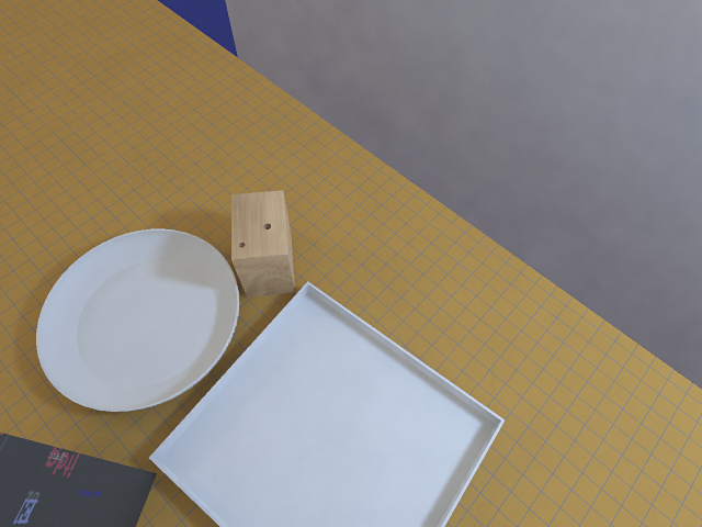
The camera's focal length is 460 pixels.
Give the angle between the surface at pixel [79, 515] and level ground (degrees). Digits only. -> 90
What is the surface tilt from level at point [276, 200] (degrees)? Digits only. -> 0
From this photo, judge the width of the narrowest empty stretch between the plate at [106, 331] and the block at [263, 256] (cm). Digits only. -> 0.5
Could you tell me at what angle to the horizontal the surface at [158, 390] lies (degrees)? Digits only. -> 24
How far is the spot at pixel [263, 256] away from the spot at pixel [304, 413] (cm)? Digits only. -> 14.2
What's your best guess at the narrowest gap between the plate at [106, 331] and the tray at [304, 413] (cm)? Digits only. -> 1.1
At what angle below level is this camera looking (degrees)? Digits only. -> 61
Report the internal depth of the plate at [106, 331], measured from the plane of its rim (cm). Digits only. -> 2.0
